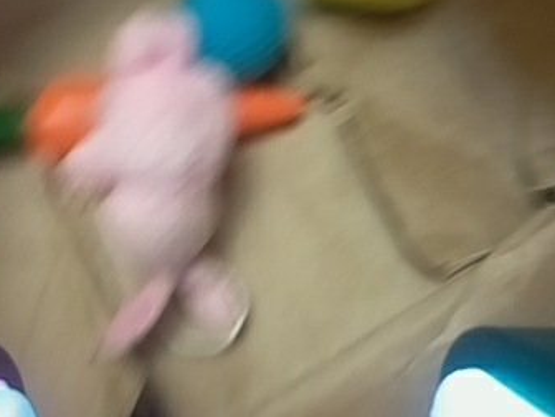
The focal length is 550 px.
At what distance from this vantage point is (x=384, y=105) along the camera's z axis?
0.209m

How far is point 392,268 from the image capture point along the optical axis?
199 millimetres

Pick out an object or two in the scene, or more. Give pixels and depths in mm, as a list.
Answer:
- pink plush toy (157, 154): 150 mm
- blue ball (235, 22): 174 mm
- orange carrot (71, 113): 175 mm

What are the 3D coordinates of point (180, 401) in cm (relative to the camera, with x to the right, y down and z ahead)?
(-3.2, 6.6, 18.4)

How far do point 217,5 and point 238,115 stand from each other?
0.038 metres

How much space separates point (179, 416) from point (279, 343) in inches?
1.66

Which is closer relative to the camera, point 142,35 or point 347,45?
point 142,35

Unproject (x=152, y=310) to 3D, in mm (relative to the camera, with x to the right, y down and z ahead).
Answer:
(-39, 32, 168)

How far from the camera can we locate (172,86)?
0.507 ft

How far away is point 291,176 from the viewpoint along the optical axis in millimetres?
203

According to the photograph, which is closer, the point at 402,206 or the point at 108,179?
the point at 108,179

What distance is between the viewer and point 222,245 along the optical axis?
0.197 meters

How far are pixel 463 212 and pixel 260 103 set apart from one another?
0.270 feet

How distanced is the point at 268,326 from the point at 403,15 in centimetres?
12.9

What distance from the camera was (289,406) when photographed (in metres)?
0.186

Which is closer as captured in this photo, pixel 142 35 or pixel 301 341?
pixel 142 35

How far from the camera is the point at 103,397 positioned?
7.08 inches

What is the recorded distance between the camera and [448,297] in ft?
0.643
